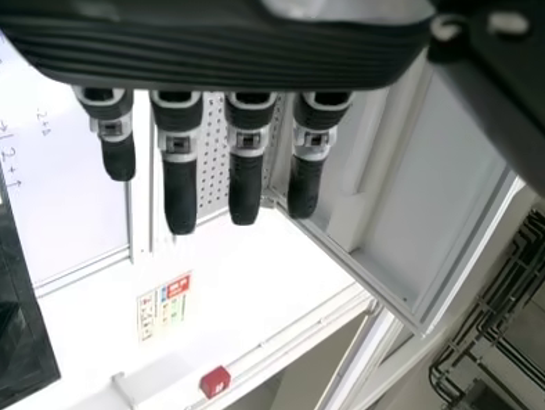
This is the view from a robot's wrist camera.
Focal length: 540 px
So how far away from us is the point at (393, 252) in this picture?
(A) 58 cm
(B) 95 cm
B
Which one's nearer, the point at (505, 346) or the point at (419, 229)?
(A) the point at (505, 346)
(B) the point at (419, 229)
B
Check if the point at (401, 136) is closer to camera than the point at (159, 367).
(A) Yes
(B) No
A
depth from camera for the point at (430, 226)
(A) 364 cm
(B) 178 cm
(C) 742 cm
(D) 87 cm
D
Say the depth of the point at (411, 183).
(A) 184 cm
(B) 383 cm
(C) 88 cm
C
Using depth, how far is the point at (505, 346) from the point at (393, 252)?
(A) 305 cm
(B) 570 cm
(C) 1066 cm
(D) 163 cm
A
If you measured straight from the point at (401, 136) to the point at (419, 229) with a ruler, what would you get?
(A) 16 cm
(B) 26 cm
A
